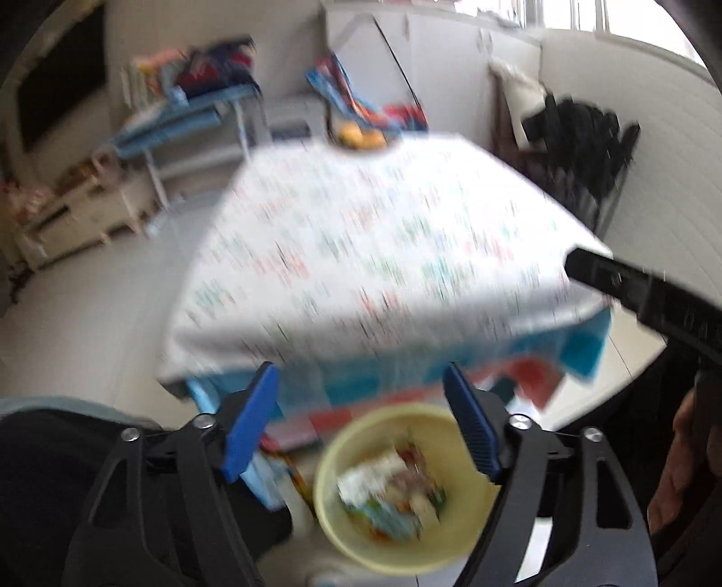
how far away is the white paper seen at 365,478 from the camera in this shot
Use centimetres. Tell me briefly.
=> Around 33.9 centimetres.
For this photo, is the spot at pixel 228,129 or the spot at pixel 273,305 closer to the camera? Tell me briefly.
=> The spot at pixel 273,305.
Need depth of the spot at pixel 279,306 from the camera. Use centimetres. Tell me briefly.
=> 20.4 centimetres or so.
